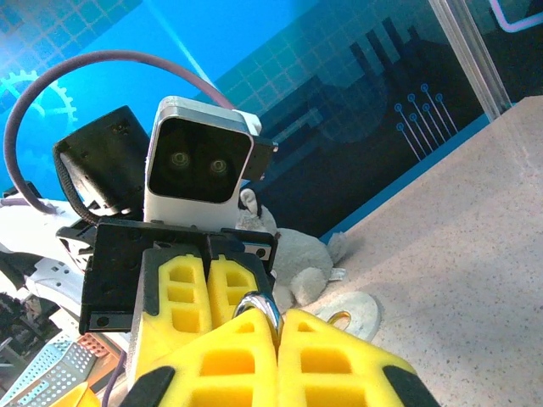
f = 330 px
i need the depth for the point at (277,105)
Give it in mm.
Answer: 702
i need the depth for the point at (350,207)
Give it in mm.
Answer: 780
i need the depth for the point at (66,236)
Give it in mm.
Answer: 286
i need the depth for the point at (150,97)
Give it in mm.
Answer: 662
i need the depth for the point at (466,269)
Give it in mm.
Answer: 422
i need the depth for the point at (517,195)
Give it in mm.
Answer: 471
